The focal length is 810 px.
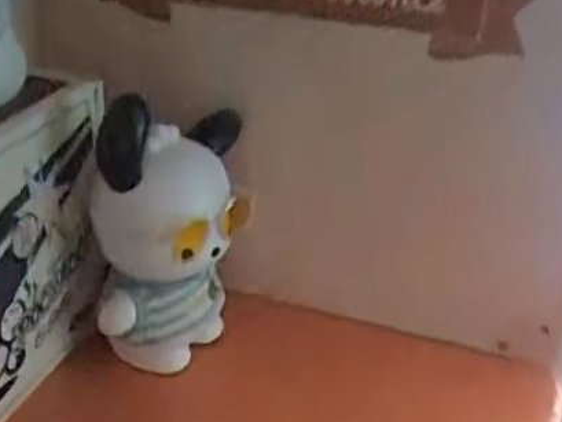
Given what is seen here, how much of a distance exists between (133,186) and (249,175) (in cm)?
7.8

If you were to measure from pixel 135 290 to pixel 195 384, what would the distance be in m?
0.099

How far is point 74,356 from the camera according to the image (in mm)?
569

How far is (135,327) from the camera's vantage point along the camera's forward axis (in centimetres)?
55.1

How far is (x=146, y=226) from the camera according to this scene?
20.62 inches

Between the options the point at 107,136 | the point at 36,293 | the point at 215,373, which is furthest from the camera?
the point at 215,373

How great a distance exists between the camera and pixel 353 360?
0.653 meters

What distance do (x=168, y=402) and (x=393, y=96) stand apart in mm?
273

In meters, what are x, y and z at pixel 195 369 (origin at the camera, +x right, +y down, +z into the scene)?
(-0.062, 0.116, 0.595)

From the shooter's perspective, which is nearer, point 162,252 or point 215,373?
point 162,252

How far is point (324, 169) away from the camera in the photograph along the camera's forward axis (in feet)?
1.869

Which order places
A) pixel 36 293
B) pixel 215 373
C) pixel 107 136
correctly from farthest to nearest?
1. pixel 215 373
2. pixel 36 293
3. pixel 107 136

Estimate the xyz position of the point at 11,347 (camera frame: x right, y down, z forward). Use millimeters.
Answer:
(-169, 85, 504)

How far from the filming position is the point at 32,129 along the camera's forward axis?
1.663ft

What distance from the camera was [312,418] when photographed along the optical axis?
0.648 meters

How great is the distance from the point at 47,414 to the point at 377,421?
269 mm

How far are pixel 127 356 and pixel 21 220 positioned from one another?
0.443 ft

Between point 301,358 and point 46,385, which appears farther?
point 301,358

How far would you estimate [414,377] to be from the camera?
680 millimetres

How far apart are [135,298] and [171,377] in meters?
0.074

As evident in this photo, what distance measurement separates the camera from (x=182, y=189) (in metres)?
0.525

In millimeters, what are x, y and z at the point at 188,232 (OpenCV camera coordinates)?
(-58, 14, 508)
